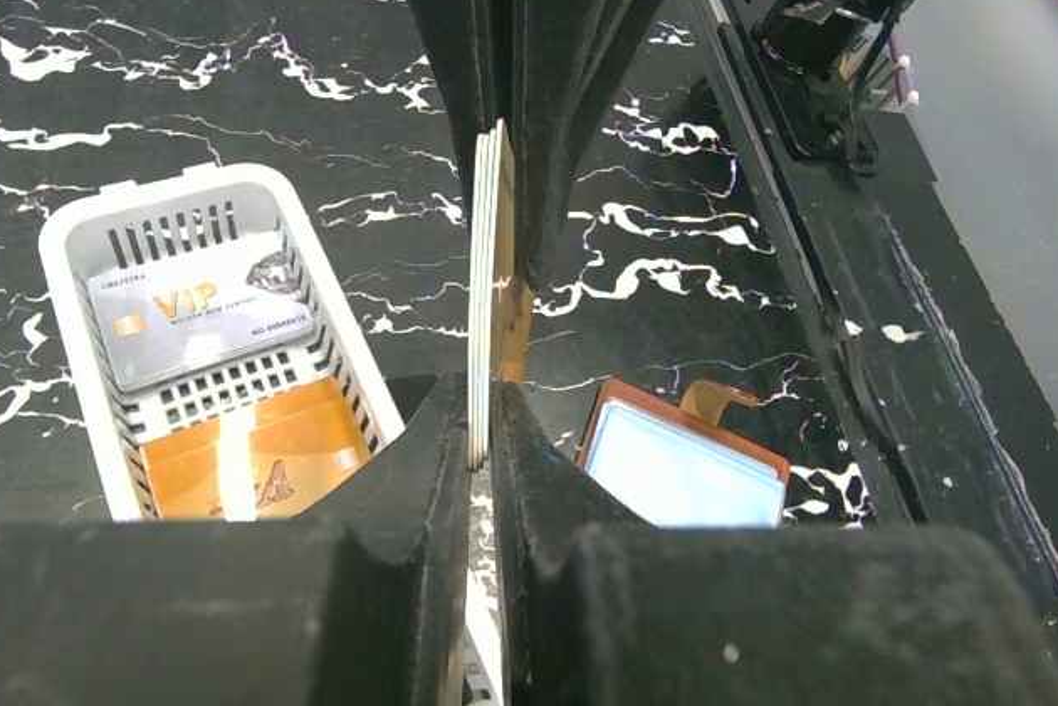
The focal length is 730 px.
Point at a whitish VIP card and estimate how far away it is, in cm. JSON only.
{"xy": [192, 310], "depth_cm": 32.4}
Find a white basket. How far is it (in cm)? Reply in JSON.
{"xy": [123, 227], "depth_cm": 31.9}
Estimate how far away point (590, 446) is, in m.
0.344
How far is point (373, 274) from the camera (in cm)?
37.1
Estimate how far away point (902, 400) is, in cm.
41.7
